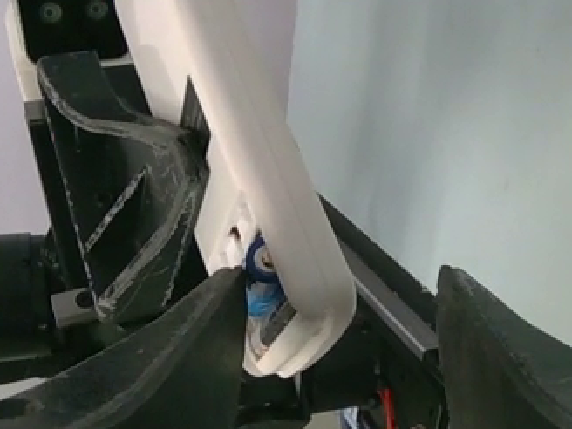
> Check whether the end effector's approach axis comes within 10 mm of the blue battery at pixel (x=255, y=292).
No
